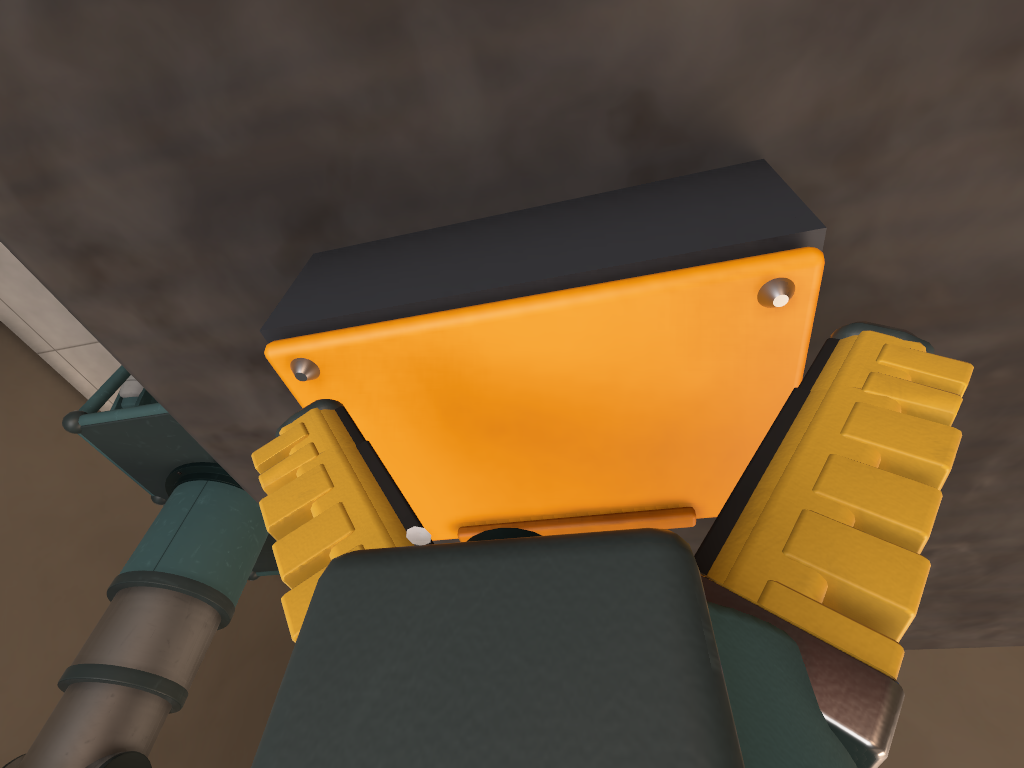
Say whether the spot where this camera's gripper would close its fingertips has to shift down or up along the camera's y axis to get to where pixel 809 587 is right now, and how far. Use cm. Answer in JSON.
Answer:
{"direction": "down", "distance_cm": 2.2}

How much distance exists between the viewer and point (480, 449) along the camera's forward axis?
0.645 ft

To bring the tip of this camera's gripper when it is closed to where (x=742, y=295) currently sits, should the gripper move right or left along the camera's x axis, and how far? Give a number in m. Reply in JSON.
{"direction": "right", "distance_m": 0.051}

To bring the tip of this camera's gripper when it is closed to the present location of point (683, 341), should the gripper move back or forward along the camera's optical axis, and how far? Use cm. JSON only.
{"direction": "forward", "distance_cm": 2.7}

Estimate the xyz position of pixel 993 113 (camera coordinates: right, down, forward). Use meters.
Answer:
(0.160, -0.090, 0.167)

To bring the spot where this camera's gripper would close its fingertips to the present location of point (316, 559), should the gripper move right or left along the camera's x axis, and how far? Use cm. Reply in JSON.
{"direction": "left", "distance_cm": 5.1}

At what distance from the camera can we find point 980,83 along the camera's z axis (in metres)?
0.16

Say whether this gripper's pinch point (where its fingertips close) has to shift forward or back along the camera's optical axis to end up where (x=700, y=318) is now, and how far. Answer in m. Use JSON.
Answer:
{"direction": "forward", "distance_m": 0.021}

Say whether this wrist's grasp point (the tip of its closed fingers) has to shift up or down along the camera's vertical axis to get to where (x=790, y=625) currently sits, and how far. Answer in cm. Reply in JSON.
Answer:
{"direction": "down", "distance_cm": 2.4}

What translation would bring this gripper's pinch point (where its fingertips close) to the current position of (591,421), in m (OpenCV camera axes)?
(0.014, 0.007, 0.054)

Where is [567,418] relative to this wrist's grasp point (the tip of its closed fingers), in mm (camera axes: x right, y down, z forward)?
(5, 6, 53)

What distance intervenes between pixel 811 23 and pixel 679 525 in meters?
0.18

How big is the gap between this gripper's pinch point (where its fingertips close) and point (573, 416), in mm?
53

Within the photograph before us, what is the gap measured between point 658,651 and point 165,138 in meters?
0.23

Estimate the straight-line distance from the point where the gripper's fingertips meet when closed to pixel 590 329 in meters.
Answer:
0.04

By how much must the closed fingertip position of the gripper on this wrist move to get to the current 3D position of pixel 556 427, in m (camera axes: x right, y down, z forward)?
(0.001, 0.010, 0.057)

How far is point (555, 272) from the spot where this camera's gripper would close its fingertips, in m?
0.05

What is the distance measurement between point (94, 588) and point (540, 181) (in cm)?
179.1

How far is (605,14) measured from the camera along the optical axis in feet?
0.51

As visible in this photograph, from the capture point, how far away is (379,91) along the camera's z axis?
6.77 inches
